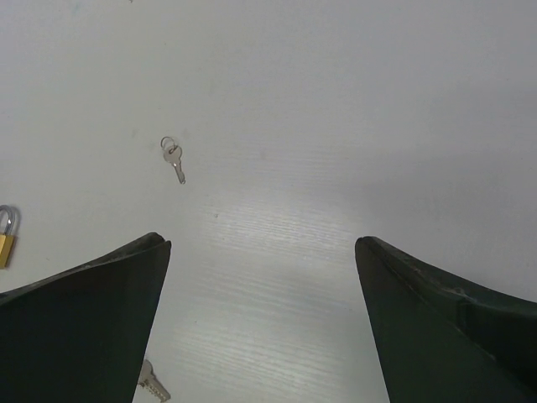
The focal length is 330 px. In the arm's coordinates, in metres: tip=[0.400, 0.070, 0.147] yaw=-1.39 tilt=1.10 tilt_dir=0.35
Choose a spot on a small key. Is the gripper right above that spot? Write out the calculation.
Small key: at (148, 379)
Spot straight below the gripper: (312, 252)
Gap right in the picture ≈ -0.153 m
Gap up in the picture ≈ -0.116 m
Picture right, in the arm's axes = (cos(yaw), sin(yaw)) = (cos(-1.39), sin(-1.39)) = (0.180, -0.984)
Picture up, in the arm's axes = (-sin(yaw), cos(yaw)) = (0.984, 0.180)
Move = gap right × picture right + gap up × picture up = -0.153 × (0.180, -0.984) + (-0.116) × (0.984, 0.180) = (-0.142, 0.130) m
New position = tip + move = (0.400, 0.070) + (-0.142, 0.130) = (0.258, 0.200) m
Length of the move = √((-0.142)² + 0.130²) = 0.193 m
Lined up (within 0.02 m)? 0.193 ≥ 0.02, so no
